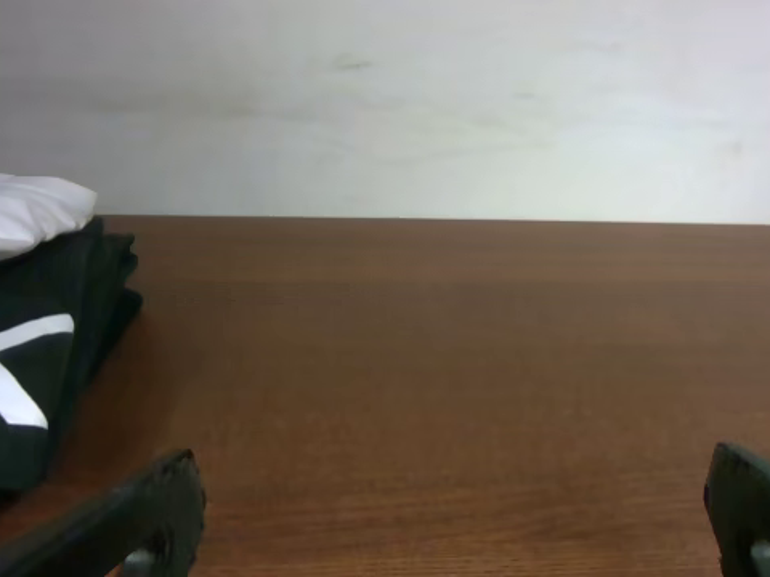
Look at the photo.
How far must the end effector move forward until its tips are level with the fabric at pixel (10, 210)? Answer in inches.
9.3
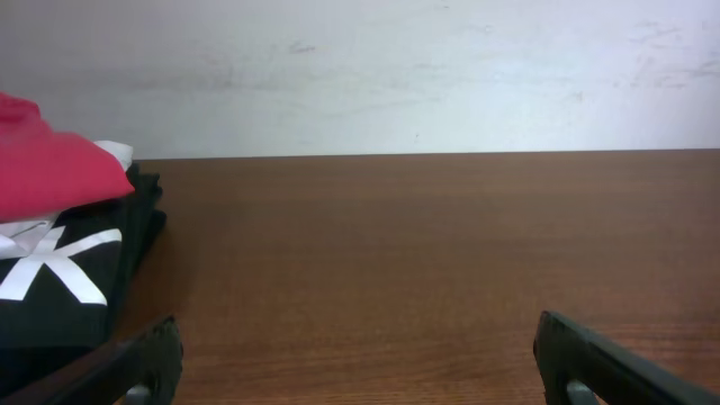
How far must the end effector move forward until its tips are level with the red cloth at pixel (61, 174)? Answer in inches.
7.6
